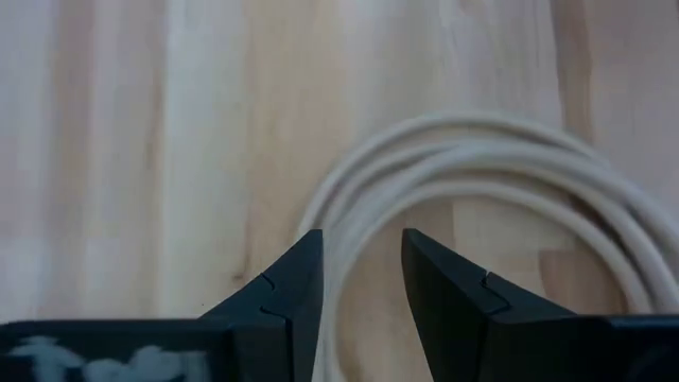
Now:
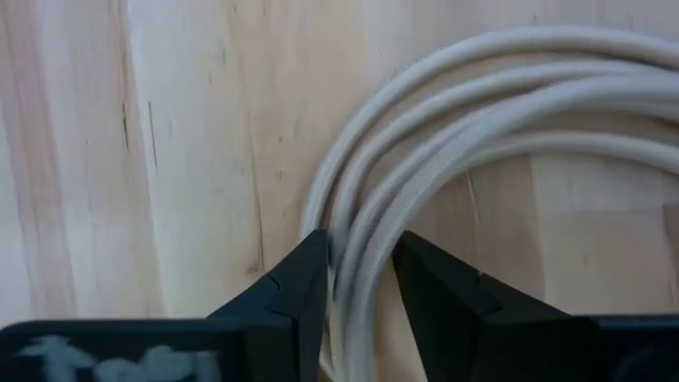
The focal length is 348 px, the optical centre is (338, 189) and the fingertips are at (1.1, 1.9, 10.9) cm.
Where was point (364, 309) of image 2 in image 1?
[333, 319]
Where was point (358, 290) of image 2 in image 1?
[329, 301]
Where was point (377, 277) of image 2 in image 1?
[342, 290]
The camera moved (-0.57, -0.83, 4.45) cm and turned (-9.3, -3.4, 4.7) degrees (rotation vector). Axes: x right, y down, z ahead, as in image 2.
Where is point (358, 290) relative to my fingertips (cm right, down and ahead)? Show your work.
In image 1: (329, 301)
Lens distortion: small
Without the rotation = (329, 301) rotated by (9.3, 3.4, -4.7) degrees = (356, 241)
Disparity in y = 241 - 290 = -49 px
Pixels from centre = 241 - 189 = 52 px
Depth = (focal length * move down - pixels from centre * move ahead) / disparity = (348 * (-0.83) - 52 * 4.45) / (-49) = (-288.84 - 231.4) / (-49) = -520.24 / (-49) = 10.6 cm
Right of the camera = (x - centre x) * depth / focal length = (358 - 338) * 10.6 / 348 = 0.6 cm
Down from the camera = (y - centre y) * depth / focal length = (290 - 189) * 10.6 / 348 = 3.1 cm
Offset = (right, down, depth) - fingertips = (0.6, 3.1, 10.6) - (1.1, 1.9, 10.9) = (-0.5, 1.2, -0.3) cm
Between the fingers? maybe
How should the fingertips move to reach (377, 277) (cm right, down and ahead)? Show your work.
In image 1: (342, 290)
Lens distortion: small
Without the rotation = (342, 290) rotated by (9.3, 3.4, -4.7) degrees = (368, 230)
Disparity in y = 230 - 277 = -47 px
Pixels from centre = 230 - 189 = 41 px
Depth = (focal length * move down - pixels from centre * move ahead) / disparity = (348 * (-0.83) - 41 * 4.45) / (-47) = (-288.84 - 182.45) / (-47) = -471.29 / (-47) = 10.0 cm
Right of the camera = (x - centre x) * depth / focal length = (377 - 338) * 10.0 / 348 = 1.1 cm
Down from the camera = (y - centre y) * depth / focal length = (277 - 189) * 10.0 / 348 = 2.5 cm
Offset = (right, down, depth) - fingertips = (1.1, 2.5, 10.0) - (1.1, 1.9, 10.9) = (0.0, 0.6, -0.9) cm
Between the fingers? yes
